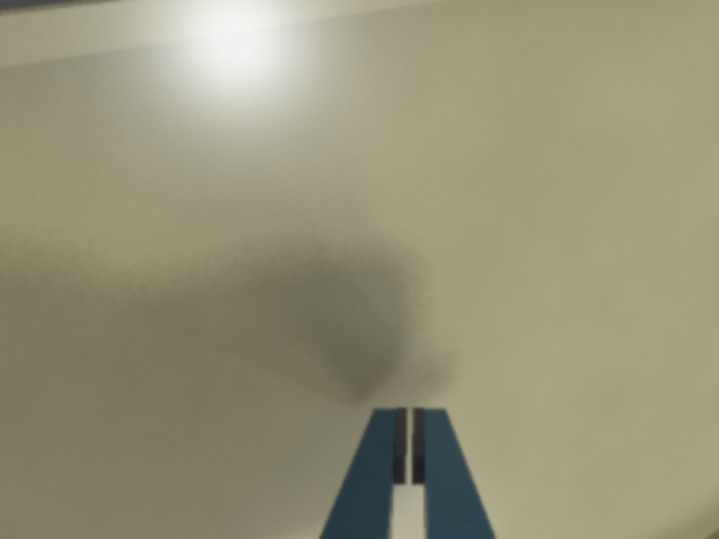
Can you tell me which is farther away, the tray at 298,258 or the spot at 506,358? spot at 506,358
Can you tell me which is farther away, the spot at 196,6 or the spot at 404,72? spot at 404,72
I'd like the distance from the camera to the spot at 38,234. [cm] Digits only. 10.2
Could you estimate how far the spot at 164,208 is from the camera? [cm] Digits only. 10.6
How far is the spot at 506,358 from the tray at 298,258? [cm] Digits only. 5.4
Compute the depth of the spot at 394,50 in camera coordinates. [cm] Digits only. 10.9
